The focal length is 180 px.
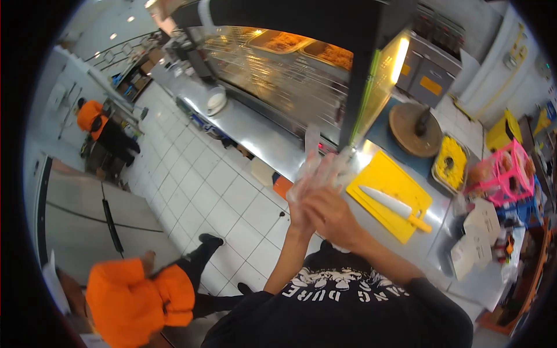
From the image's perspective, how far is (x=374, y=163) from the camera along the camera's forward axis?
70.6cm

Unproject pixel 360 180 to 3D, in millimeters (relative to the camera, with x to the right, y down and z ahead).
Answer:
(267, 32, 692)

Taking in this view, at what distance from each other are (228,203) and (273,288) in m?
1.446

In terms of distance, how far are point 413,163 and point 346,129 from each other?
0.457 metres

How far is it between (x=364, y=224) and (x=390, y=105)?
0.633 m

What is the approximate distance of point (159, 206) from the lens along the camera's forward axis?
174.3cm

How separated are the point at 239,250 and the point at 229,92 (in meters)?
1.291

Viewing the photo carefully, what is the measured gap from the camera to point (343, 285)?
289 mm

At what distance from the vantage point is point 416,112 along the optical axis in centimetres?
66.5

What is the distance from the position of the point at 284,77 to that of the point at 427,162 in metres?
0.772

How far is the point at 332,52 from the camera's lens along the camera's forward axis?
17.77 inches

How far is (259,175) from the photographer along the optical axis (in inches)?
62.59

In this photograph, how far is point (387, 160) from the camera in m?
0.703

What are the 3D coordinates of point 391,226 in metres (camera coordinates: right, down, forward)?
(0.378, 0.210, 0.604)

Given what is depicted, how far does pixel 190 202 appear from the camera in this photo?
1703mm

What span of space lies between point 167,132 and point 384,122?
2607 mm

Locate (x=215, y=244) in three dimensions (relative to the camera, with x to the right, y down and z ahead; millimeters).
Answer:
(-725, 649, 1403)

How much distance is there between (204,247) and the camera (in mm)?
1327
